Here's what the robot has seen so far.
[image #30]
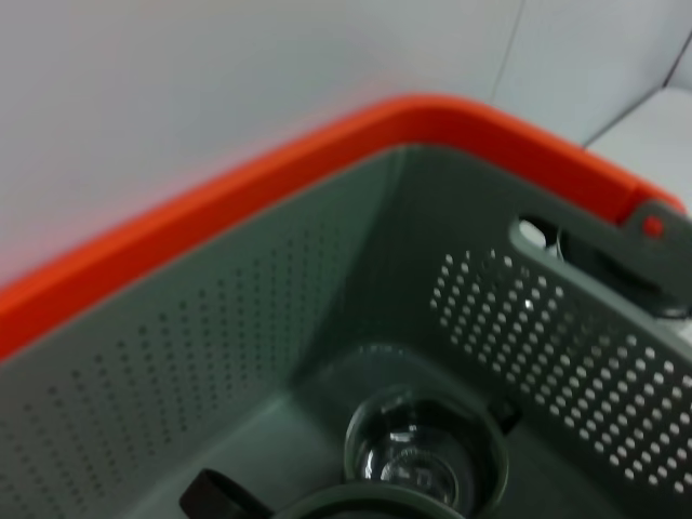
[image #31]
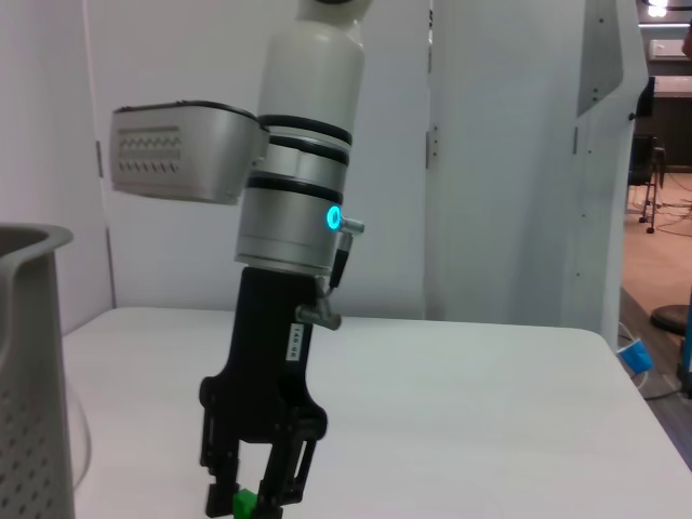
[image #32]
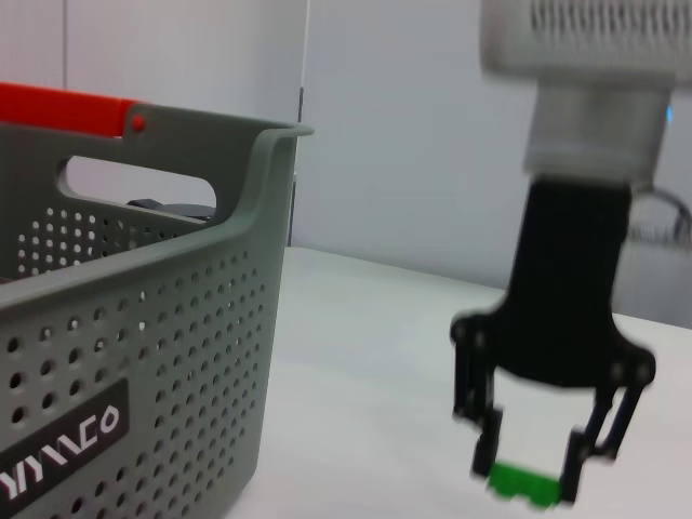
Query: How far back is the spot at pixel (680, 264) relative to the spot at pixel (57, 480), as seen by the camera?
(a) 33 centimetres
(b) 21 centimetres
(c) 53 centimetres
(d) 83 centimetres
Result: c
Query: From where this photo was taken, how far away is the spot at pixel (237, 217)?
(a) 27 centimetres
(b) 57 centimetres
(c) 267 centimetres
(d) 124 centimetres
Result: a
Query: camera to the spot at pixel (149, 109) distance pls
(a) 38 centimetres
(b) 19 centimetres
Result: a
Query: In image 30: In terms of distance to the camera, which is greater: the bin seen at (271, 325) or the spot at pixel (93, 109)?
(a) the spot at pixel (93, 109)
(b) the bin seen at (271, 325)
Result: b
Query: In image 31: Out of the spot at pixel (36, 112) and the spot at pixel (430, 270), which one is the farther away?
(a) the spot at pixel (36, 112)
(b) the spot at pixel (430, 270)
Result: b
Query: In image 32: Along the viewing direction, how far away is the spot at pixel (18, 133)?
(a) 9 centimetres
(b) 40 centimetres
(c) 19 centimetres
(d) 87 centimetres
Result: b
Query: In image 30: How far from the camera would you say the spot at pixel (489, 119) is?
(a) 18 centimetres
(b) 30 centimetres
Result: b
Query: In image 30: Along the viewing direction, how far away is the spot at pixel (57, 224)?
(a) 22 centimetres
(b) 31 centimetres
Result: a
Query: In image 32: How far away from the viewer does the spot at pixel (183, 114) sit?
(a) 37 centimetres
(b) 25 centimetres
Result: a
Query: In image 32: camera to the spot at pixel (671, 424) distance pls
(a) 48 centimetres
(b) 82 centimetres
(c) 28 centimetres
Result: a
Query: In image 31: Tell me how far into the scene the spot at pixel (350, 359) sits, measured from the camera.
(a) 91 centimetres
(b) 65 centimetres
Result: b
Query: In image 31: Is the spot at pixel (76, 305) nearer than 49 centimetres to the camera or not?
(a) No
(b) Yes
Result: a
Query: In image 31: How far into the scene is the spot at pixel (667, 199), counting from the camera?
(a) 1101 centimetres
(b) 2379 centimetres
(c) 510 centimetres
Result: c
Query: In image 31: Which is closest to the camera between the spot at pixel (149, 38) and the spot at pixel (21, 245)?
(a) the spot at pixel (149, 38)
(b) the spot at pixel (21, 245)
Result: b
